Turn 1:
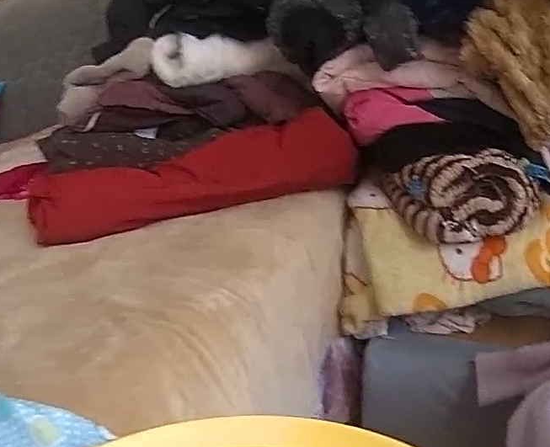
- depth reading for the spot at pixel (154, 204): 732 millimetres.
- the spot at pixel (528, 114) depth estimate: 587 millimetres.
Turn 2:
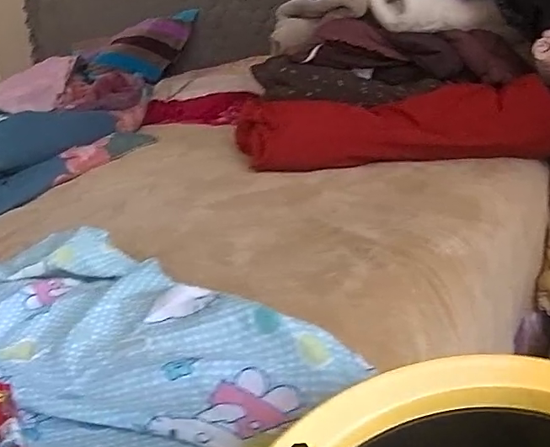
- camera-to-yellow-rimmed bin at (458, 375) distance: 248 millimetres.
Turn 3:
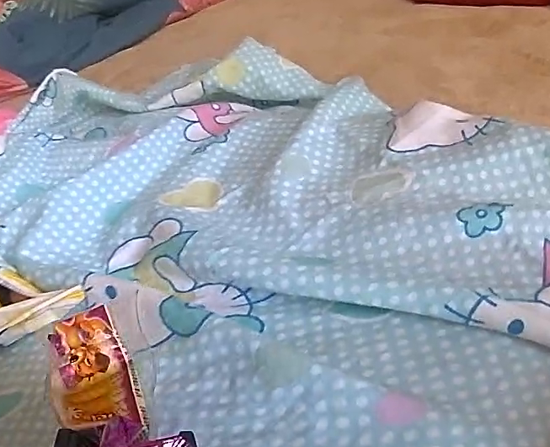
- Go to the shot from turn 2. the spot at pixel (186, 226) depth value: 629 millimetres.
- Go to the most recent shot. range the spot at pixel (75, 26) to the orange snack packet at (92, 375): 767 millimetres.
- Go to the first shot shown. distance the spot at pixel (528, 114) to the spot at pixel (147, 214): 546 millimetres.
